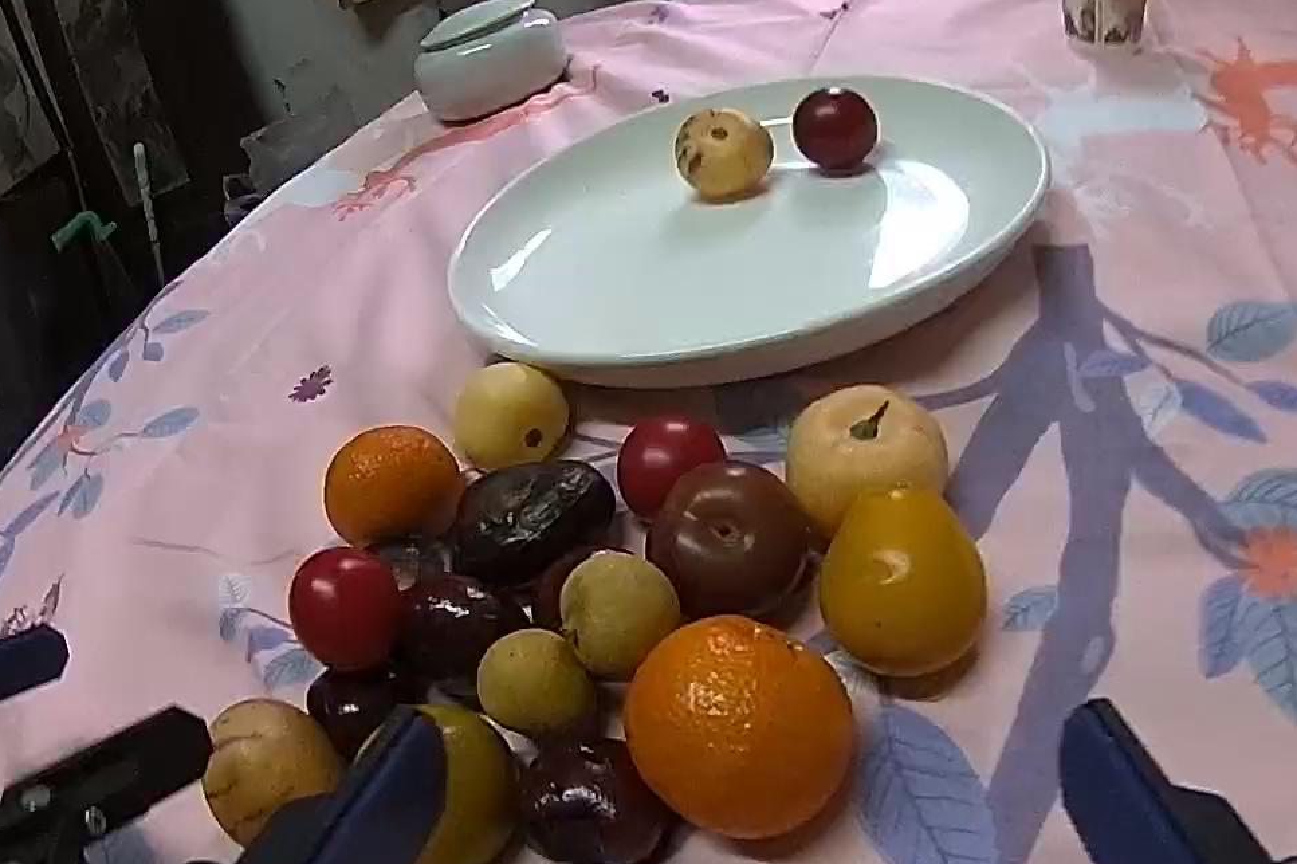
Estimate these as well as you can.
Question: If you crop this photo a little at a time from the top edge, which of the orange located at [741, 671] or the lidded pale green jar located at [490, 57] gets cut off first?
[1] the lidded pale green jar
[2] the orange
Answer: 1

Question: From the camera's view, which side of the lidded pale green jar located at [490, 57] faces away from the orange located at [741, 671], right or left, so a sideways reach there won't hit the orange located at [741, 671]?
[1] left
[2] right
Answer: 1

Question: If I want a cropped picture showing the lidded pale green jar located at [490, 57] without the orange located at [741, 671], should I cut from the right or left side?
[1] left
[2] right
Answer: 2

